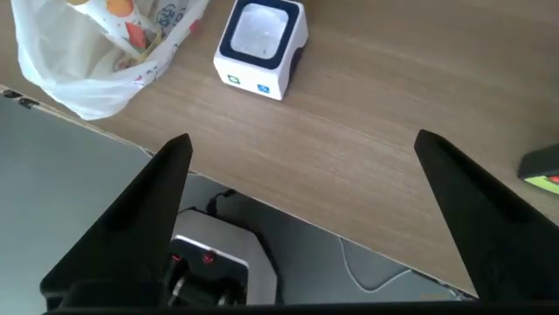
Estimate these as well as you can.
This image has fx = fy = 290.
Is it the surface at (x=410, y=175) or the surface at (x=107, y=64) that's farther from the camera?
surface at (x=107, y=64)
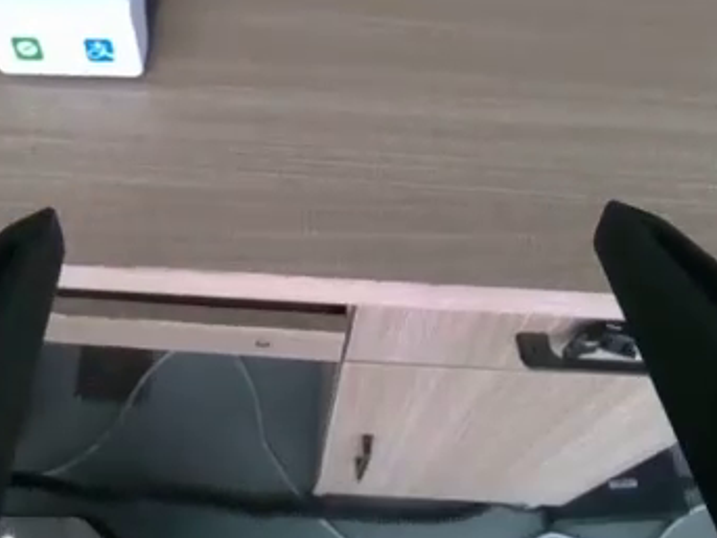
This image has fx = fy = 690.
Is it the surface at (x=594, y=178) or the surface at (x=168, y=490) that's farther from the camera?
surface at (x=168, y=490)
